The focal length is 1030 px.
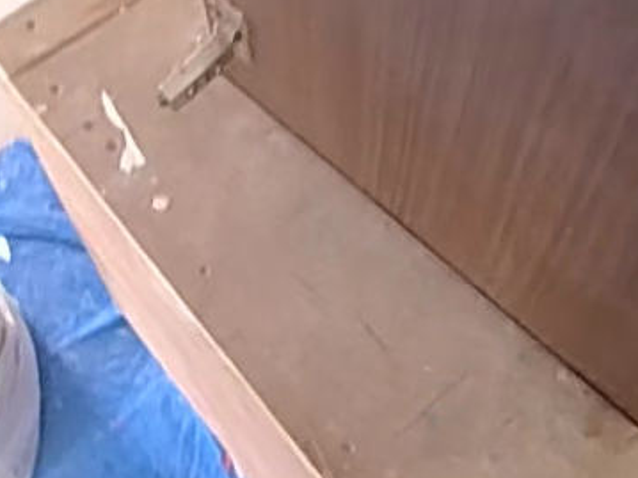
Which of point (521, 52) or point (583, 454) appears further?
point (583, 454)

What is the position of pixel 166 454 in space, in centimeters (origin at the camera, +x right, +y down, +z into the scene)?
(-20.5, 28.6, 138.7)

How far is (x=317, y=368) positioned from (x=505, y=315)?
0.132 metres

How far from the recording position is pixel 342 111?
0.644 meters

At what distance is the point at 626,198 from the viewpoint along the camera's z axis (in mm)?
468

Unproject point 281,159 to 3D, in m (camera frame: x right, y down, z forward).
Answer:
(-0.028, -0.059, 0.756)

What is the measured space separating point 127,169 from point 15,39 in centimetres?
14.3

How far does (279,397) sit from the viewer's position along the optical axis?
68.9 centimetres

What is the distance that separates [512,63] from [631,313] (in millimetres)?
171

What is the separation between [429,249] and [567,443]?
6.11 inches

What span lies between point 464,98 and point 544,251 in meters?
0.114

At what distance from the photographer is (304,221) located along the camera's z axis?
738 millimetres

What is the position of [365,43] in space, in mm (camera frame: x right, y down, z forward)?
(25, -105, 550)

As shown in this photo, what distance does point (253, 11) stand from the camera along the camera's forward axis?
64.0 centimetres

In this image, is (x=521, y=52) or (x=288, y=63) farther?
(x=288, y=63)

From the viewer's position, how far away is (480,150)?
1.772 feet

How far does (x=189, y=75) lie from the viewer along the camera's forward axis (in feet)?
2.173

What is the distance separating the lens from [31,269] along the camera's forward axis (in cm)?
150.1

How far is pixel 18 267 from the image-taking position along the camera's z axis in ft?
4.926

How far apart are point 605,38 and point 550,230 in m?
0.173
